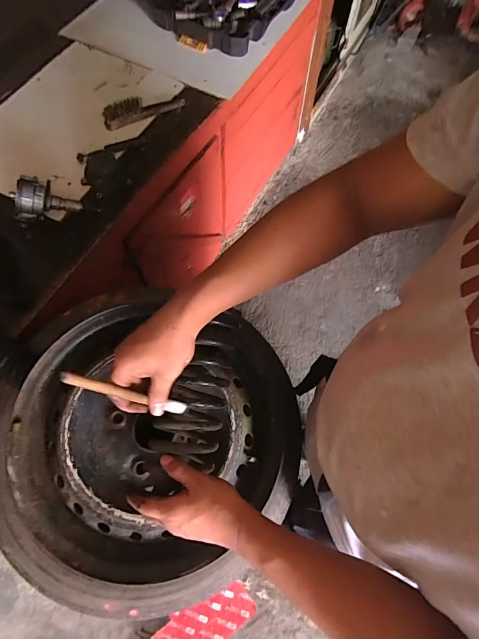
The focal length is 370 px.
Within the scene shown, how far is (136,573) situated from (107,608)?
180 millimetres

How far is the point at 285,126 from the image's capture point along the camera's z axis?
163.6 centimetres

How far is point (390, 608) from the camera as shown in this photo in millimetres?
321

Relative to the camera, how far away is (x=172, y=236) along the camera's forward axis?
42.96 inches

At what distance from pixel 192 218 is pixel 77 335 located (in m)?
0.713

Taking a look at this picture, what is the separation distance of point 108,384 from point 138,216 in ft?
2.162

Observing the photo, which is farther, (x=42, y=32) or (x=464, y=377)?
(x=42, y=32)

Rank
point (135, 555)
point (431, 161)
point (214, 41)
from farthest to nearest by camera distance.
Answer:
1. point (214, 41)
2. point (135, 555)
3. point (431, 161)

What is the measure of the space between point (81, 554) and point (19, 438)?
0.569 ft

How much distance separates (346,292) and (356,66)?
1382 millimetres

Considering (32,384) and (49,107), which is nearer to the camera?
(32,384)

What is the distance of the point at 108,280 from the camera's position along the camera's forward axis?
97.4 cm

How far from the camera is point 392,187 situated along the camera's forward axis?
13.83 inches

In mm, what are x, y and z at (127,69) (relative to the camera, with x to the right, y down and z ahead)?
(-304, -681, 1009)

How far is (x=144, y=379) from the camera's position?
40.1 cm

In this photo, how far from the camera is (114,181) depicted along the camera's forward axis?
0.833 m

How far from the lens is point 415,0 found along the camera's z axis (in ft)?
6.387

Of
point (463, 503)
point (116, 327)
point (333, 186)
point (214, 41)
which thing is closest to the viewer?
point (463, 503)

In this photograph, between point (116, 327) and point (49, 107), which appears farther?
point (49, 107)

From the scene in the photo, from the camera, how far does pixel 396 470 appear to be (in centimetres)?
28.3

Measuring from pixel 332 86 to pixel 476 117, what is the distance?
78.68 inches

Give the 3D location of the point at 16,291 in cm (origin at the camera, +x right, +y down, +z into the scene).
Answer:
(-48.1, -6.1, 79.9)

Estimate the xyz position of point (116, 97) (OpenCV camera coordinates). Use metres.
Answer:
(-0.335, -0.606, 1.011)
